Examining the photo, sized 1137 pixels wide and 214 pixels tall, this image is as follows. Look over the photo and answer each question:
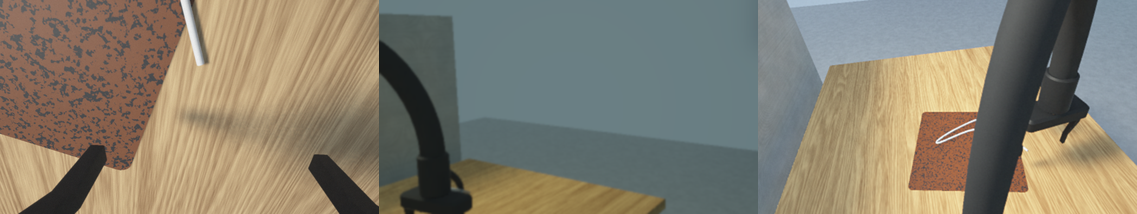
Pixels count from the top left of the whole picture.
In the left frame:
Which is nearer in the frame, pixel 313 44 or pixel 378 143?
pixel 313 44

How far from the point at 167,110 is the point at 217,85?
3.8 centimetres

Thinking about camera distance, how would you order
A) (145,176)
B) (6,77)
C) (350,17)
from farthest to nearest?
(145,176) > (6,77) > (350,17)

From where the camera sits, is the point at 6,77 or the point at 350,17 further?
the point at 6,77

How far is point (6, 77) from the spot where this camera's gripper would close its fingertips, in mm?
138

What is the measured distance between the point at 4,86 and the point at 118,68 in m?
0.08

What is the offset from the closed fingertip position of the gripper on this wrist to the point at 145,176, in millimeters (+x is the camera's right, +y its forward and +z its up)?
(-46, 72, -34)

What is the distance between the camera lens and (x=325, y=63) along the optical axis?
0.394 ft

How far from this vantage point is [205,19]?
11.0 cm

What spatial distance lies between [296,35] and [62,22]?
132 millimetres

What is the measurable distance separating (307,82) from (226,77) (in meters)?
0.05

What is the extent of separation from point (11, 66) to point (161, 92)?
9.5 centimetres

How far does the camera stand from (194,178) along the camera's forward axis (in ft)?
0.55

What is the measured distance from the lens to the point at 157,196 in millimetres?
180

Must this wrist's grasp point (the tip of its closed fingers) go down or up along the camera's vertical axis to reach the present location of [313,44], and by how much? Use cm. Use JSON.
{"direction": "up", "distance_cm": 6.1}

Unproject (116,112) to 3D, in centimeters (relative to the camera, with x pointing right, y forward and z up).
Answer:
(-5.1, 13.9, -0.4)

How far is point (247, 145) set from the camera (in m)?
0.15

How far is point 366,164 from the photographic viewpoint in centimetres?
15.7

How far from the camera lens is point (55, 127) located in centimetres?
14.6

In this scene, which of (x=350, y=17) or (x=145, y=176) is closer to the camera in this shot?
(x=350, y=17)

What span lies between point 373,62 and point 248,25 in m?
0.08

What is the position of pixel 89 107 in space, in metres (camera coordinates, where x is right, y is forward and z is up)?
(-0.069, 0.137, 0.000)

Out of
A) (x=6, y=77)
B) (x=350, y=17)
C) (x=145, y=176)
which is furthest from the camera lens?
(x=145, y=176)

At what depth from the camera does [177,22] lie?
4.36 inches

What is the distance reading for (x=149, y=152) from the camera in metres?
0.16

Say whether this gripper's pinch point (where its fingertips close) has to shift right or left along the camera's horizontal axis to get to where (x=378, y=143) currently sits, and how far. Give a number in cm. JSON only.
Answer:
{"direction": "right", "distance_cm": 12.9}

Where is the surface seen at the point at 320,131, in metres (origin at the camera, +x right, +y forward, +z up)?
(0.093, 0.143, -0.017)
